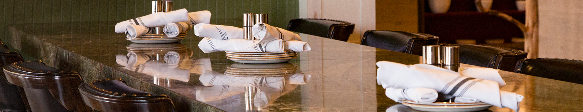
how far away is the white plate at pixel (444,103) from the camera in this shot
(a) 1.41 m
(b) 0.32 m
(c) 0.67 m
a
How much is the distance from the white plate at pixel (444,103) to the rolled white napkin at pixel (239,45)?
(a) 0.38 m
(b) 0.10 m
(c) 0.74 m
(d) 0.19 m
c
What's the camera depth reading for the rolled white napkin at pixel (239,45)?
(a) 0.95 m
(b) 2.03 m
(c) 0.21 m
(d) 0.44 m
b
